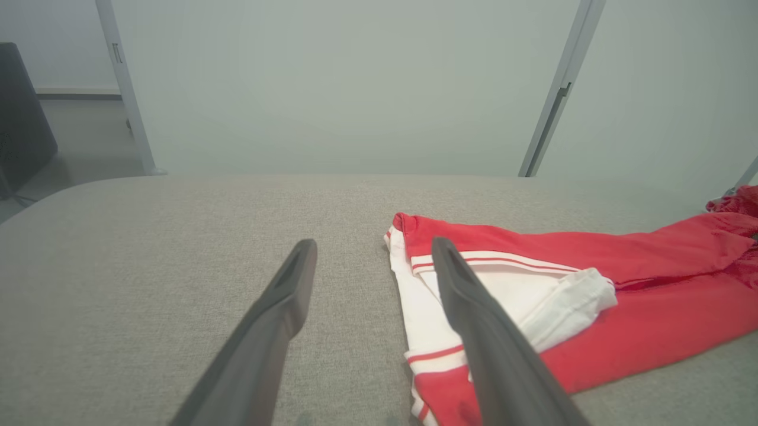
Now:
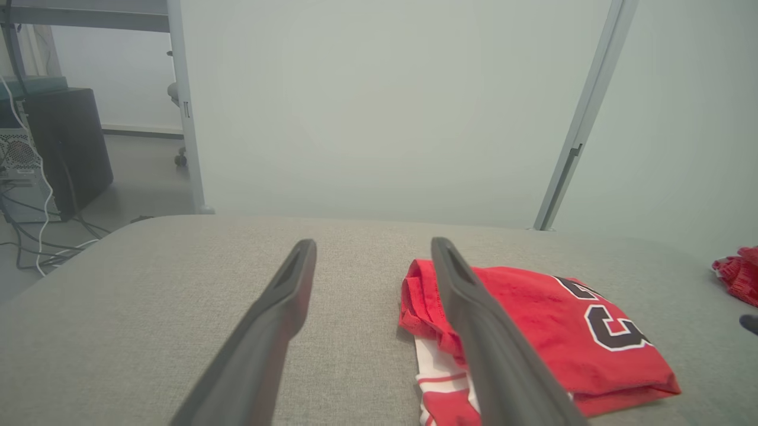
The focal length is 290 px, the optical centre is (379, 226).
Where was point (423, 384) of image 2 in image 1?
[413, 364]
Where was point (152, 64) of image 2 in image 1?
[87, 14]
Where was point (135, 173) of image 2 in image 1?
[82, 141]
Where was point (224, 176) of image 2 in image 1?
[173, 132]
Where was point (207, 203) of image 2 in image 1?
[158, 165]
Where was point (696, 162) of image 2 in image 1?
[684, 101]
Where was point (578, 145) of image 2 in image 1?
[566, 85]
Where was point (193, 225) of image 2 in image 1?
[127, 188]
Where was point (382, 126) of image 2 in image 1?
[352, 65]
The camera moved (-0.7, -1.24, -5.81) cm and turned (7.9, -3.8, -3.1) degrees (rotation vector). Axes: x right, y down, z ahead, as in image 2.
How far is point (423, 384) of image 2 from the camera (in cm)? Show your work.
In image 1: (413, 364)
Lens distortion: small
Corrected for the turn = (413, 364) rotated by (-7.9, 3.8, 3.1) degrees = (427, 421)
Shift in y = 421 − 384 = 37 px
Pixels from centre = 421 − 226 = 195 px
Depth = (focal length × move down − pixels from centre × move ahead) ÷ shift = (290 × (-1.24) − 195 × (-5.81)) ÷ 37 = (-359.6 − (-1132.95)) ÷ 37 = 773.35 ÷ 37 = 20.9 cm
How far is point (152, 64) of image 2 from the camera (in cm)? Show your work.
In image 1: (87, 14)
Lens distortion: too large to triangulate
Depth ≈ 221.3 cm
